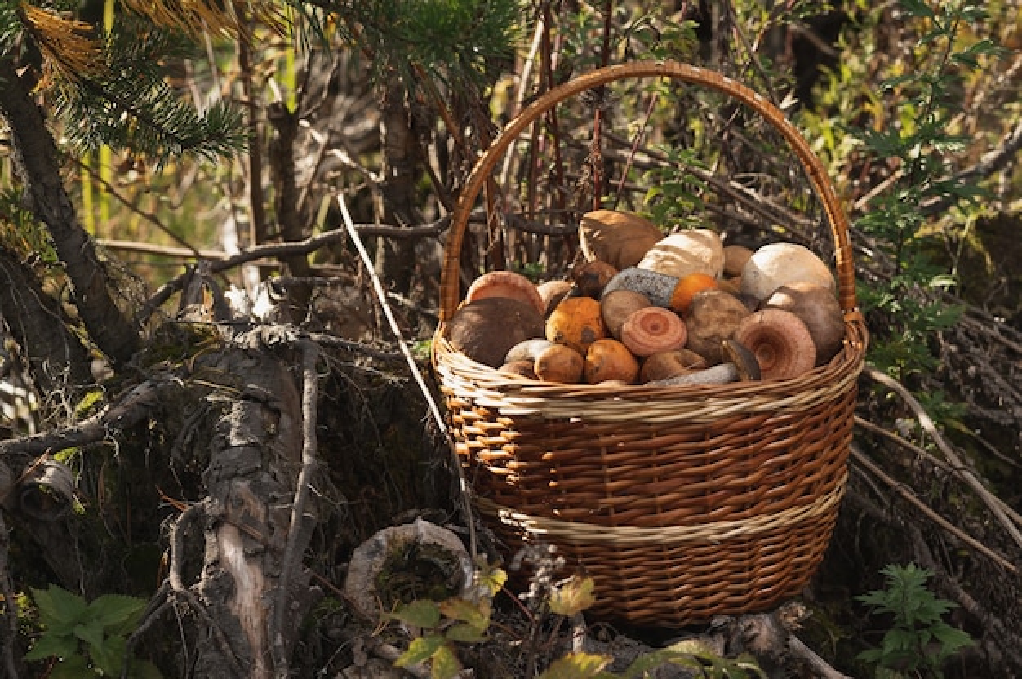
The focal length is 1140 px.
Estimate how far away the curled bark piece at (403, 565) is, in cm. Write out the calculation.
Edges: (343, 590), (468, 552)
True size: about 23.1 cm
Size in the image = sqrt((468 - 343)^2 + (590 - 552)^2) = 131 px
Distance = focal length * true size / size in the image = 1140 * 23.1 / 131 = 201.0 cm
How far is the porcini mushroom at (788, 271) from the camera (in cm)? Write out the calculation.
Edges: (740, 288), (833, 276)
True size: about 19.1 cm
Size in the image = sqrt((833 - 740)^2 + (288 - 276)^2) = 94 px
Distance = focal length * true size / size in the image = 1140 * 19.1 / 94 = 231.6 cm
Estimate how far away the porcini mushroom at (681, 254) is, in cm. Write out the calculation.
Edges: (638, 263), (724, 260)
True size: about 17.9 cm
Size in the image = sqrt((724 - 638)^2 + (263 - 260)^2) = 86 px
Distance = focal length * true size / size in the image = 1140 * 17.9 / 86 = 237.3 cm
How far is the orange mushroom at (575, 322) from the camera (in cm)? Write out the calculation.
Edges: (545, 325), (605, 326)
True size: about 11.5 cm
Size in the image = sqrt((605 - 545)^2 + (326 - 325)^2) = 60 px
Distance = focal length * true size / size in the image = 1140 * 11.5 / 60 = 218.5 cm
